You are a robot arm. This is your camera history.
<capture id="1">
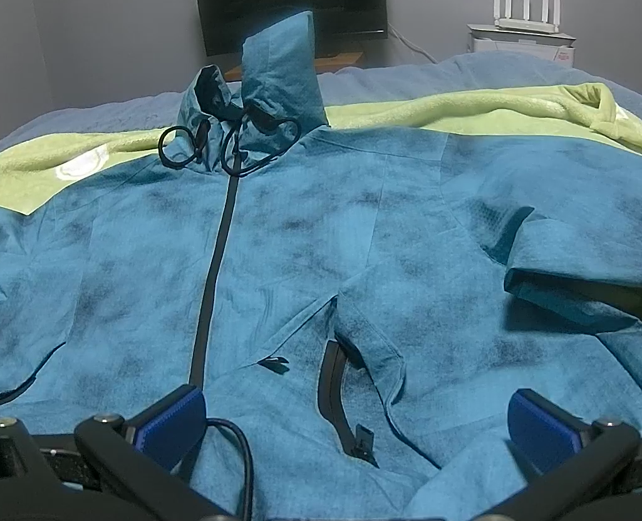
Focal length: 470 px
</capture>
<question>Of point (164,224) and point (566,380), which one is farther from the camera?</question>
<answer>point (164,224)</answer>
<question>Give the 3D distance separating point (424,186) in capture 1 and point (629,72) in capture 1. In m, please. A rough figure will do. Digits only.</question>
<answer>1.74</answer>
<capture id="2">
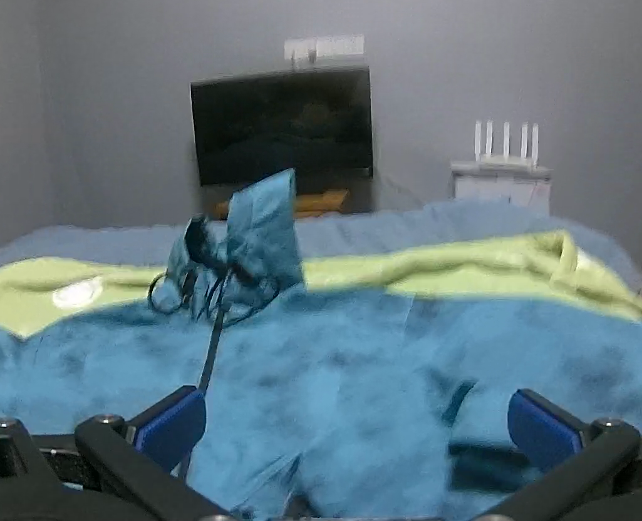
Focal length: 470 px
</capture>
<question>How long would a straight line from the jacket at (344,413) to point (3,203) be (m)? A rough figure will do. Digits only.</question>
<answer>2.32</answer>
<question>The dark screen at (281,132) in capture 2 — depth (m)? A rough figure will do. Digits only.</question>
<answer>1.94</answer>
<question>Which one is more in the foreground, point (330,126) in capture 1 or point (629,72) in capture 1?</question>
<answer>point (330,126) in capture 1</answer>
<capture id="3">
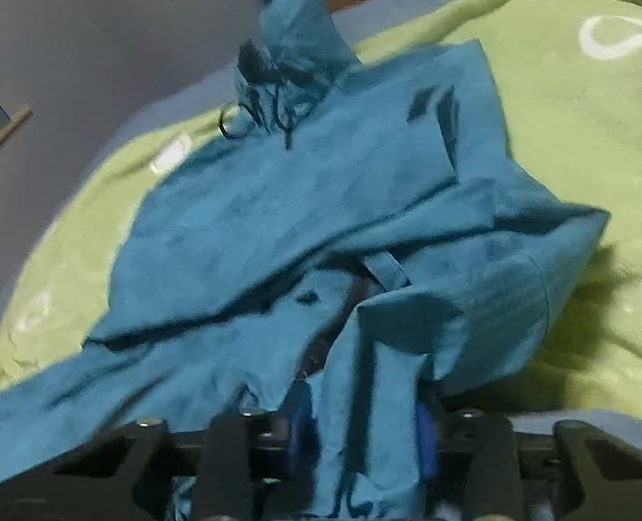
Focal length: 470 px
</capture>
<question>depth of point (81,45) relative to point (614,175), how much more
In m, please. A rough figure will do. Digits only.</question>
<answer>1.86</answer>
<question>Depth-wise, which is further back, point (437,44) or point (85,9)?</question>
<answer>point (85,9)</answer>
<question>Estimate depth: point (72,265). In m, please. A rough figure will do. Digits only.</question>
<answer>0.85</answer>
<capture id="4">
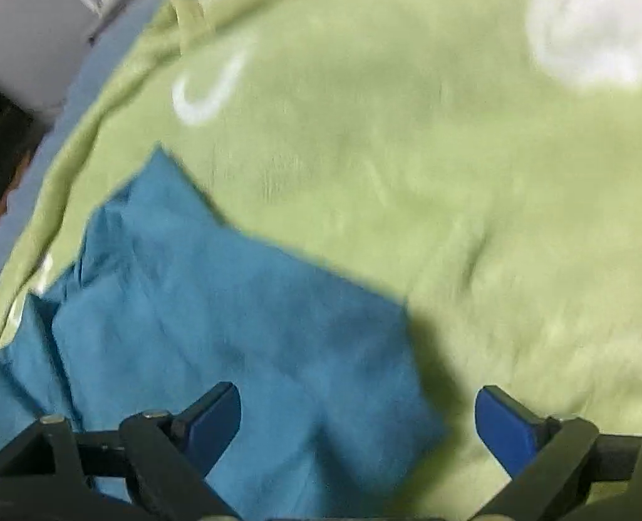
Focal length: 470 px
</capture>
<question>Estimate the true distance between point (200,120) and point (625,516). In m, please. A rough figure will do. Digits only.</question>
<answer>0.43</answer>
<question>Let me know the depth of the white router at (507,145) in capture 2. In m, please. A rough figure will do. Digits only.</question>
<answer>1.85</answer>
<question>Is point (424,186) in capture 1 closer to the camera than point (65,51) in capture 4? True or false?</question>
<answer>true</answer>
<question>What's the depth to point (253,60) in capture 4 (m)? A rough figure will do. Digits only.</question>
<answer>0.40</answer>
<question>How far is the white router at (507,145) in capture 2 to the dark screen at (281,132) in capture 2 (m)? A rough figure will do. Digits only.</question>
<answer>0.97</answer>
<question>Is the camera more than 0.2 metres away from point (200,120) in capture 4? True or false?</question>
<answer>true</answer>
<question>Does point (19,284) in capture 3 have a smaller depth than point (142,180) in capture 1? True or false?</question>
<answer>false</answer>
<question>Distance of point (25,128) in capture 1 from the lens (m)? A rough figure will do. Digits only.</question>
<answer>1.12</answer>
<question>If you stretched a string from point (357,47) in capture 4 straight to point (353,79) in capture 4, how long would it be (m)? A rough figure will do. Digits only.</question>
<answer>0.03</answer>
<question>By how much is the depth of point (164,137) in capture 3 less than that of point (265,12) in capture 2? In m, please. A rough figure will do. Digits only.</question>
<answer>0.94</answer>
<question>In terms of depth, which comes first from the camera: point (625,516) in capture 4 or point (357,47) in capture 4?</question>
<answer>point (625,516) in capture 4</answer>
